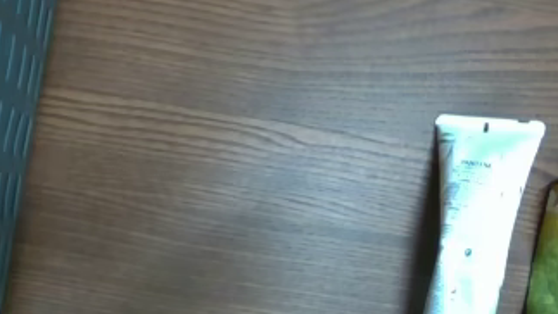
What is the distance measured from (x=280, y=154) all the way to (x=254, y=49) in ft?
0.267

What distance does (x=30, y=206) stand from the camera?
397 millimetres

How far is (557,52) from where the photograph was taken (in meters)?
0.440

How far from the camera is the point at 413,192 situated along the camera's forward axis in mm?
421

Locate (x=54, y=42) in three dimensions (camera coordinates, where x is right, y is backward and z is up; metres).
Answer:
(-0.163, -0.407, 0.084)

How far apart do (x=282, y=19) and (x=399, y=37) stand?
9.2 cm

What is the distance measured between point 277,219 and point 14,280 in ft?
0.611

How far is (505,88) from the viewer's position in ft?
1.423

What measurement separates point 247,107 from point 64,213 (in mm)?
149

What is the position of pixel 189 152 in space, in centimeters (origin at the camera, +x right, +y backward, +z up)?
(-6.5, -40.9, 0.3)

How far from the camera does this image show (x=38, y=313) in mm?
393

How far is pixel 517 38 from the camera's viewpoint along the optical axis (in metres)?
0.438

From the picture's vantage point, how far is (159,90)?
41.1 centimetres

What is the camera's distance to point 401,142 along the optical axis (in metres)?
0.423

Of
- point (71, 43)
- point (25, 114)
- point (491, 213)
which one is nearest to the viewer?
point (25, 114)

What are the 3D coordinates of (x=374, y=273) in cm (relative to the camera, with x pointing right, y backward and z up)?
(7.0, -41.4, -8.5)

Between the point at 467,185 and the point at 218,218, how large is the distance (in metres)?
0.177

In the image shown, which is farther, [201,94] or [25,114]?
[201,94]

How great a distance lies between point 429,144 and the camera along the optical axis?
16.72 inches

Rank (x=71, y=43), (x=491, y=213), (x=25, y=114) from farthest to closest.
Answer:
(x=71, y=43), (x=491, y=213), (x=25, y=114)

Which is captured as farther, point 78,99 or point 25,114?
point 78,99

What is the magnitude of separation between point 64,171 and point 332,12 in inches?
9.02
